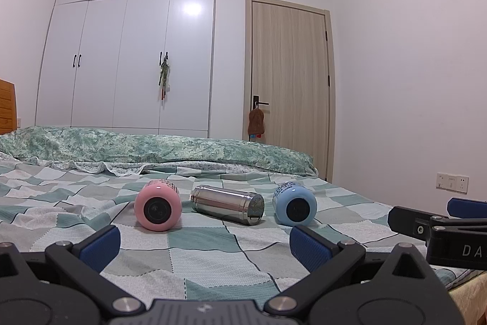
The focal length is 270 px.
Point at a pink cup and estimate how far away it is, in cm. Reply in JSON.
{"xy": [157, 206], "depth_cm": 43.5}
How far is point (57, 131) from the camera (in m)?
1.283
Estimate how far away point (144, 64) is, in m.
2.296
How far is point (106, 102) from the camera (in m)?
2.297
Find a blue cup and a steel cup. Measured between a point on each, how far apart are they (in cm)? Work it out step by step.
Blue cup: pixel (294, 203), depth ≈ 47.9 cm
Steel cup: pixel (227, 204), depth ≈ 52.7 cm
Offset across the image ≈ 12.5 cm
Depth offset = 52.7 - 47.9 = 4.8 cm
Total distance = √(offset across the image² + depth offset²) = √(12.5² + 4.8²) = 13.4 cm
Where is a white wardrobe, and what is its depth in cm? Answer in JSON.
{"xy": [136, 48], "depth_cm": 228.3}
